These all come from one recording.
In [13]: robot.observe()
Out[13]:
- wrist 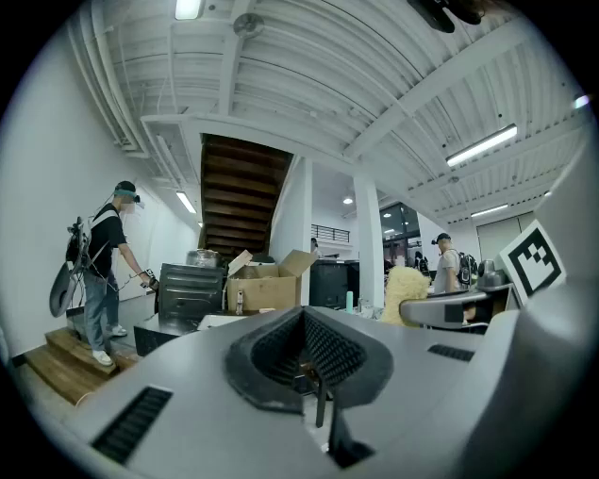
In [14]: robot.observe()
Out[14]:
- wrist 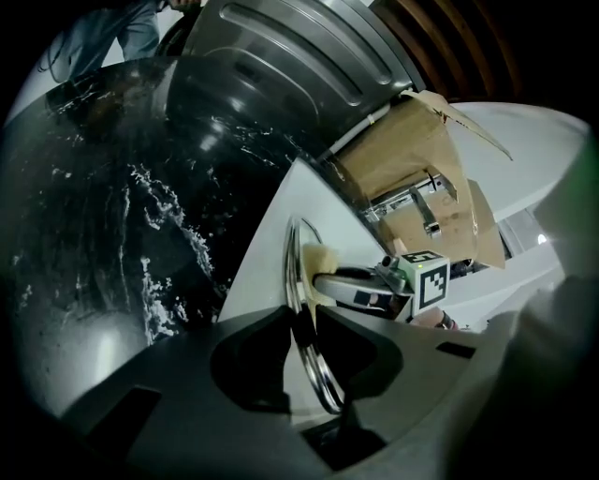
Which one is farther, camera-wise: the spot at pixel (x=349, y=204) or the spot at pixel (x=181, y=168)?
spot at pixel (x=349, y=204)
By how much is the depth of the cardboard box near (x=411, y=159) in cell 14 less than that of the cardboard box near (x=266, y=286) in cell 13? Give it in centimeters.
80
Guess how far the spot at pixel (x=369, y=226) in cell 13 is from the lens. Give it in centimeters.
169
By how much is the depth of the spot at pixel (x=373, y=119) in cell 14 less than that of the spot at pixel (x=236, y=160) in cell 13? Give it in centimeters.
148
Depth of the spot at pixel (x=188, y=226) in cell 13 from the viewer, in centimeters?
336
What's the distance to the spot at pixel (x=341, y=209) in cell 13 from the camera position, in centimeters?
403
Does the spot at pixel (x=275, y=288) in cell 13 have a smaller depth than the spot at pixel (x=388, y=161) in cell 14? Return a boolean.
false
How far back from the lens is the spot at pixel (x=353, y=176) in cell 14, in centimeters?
34
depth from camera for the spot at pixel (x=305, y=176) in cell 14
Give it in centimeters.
23
